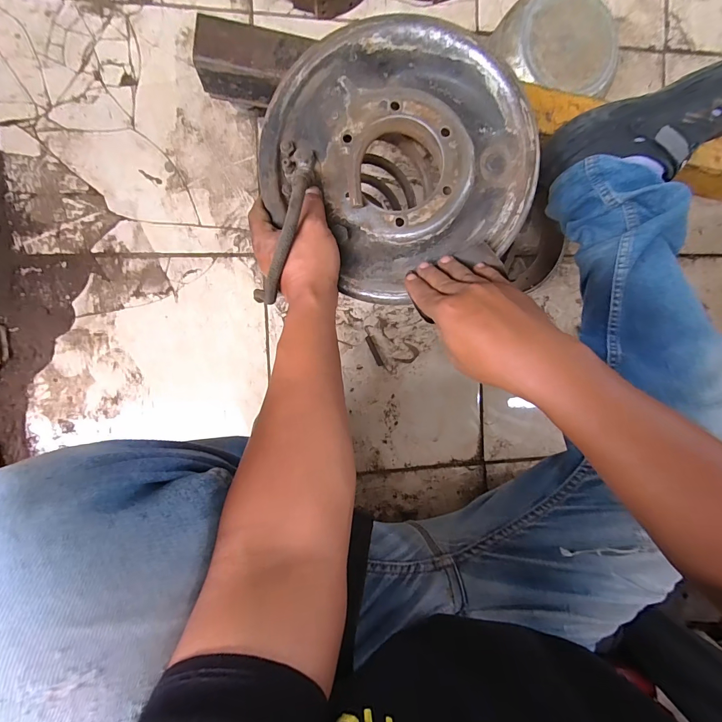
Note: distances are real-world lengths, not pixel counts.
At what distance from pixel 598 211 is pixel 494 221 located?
8.08 inches

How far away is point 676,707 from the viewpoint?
0.47 meters

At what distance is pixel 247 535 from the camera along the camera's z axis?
0.21m

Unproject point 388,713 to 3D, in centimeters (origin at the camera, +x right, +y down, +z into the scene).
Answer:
(1.5, 18.8, 18.9)

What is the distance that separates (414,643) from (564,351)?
235 mm

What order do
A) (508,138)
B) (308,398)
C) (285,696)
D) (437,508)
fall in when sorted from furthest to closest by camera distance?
(437,508) > (508,138) > (308,398) > (285,696)

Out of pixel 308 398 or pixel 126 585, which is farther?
pixel 308 398

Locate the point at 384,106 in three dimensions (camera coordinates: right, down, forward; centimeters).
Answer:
(2.3, -25.2, 36.2)

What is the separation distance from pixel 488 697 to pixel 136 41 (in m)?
0.91

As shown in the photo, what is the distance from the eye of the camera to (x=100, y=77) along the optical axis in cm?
57.8

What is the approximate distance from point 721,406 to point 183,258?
2.447 ft

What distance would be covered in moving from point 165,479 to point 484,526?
12.31 inches

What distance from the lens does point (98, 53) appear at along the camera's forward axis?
575 millimetres

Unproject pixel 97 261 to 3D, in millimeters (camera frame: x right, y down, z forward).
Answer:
(-436, -164, 593)

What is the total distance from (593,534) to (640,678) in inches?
14.54

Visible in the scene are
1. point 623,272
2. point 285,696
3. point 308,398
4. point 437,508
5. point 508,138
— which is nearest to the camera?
point 285,696

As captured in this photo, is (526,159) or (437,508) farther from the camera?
(437,508)

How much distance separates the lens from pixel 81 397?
1.970 feet

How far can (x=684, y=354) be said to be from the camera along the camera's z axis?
0.40 m

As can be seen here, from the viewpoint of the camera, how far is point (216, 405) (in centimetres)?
64.5

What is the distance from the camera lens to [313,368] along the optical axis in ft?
0.93

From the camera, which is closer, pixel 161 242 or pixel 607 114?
pixel 607 114

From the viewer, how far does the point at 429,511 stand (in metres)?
0.69
